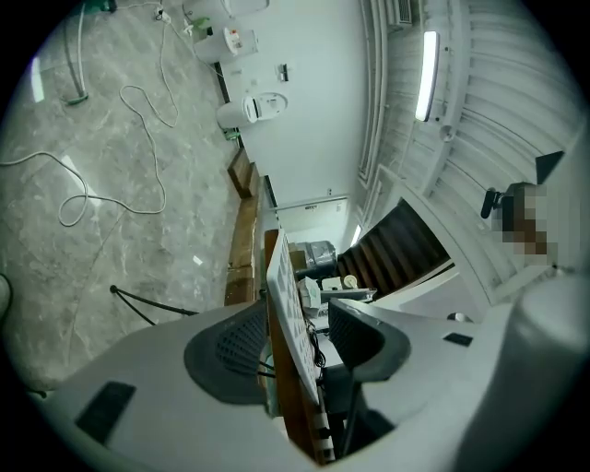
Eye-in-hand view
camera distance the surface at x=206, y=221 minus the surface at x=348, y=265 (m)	-1.96
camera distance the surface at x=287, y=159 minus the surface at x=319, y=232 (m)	-1.97
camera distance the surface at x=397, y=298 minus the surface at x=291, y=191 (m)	-2.10
